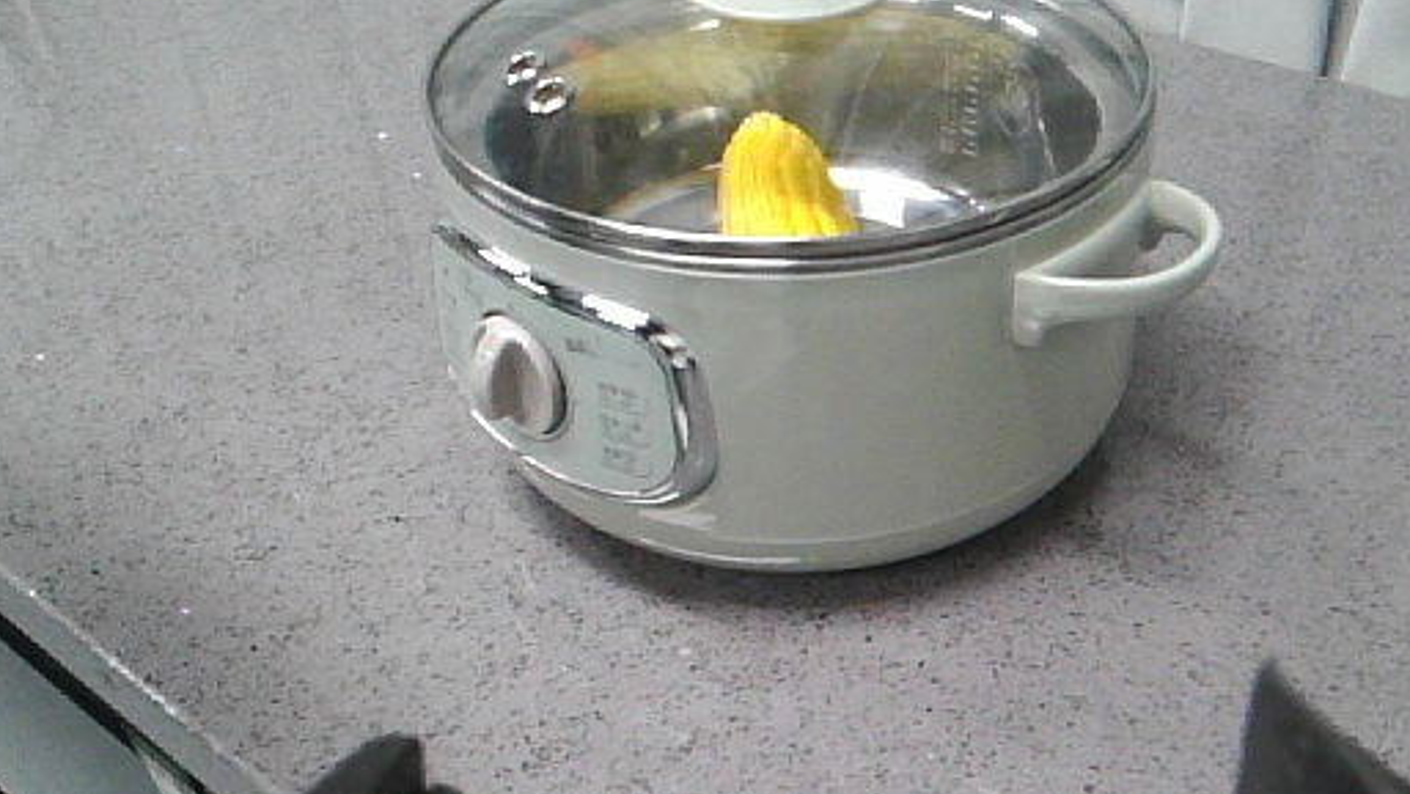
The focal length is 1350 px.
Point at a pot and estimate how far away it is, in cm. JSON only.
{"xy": [850, 399], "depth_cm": 39.1}
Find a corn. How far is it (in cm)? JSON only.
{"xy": [776, 193], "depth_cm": 47.8}
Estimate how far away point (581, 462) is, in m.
0.417
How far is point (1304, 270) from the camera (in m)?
0.605
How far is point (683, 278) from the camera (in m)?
0.371
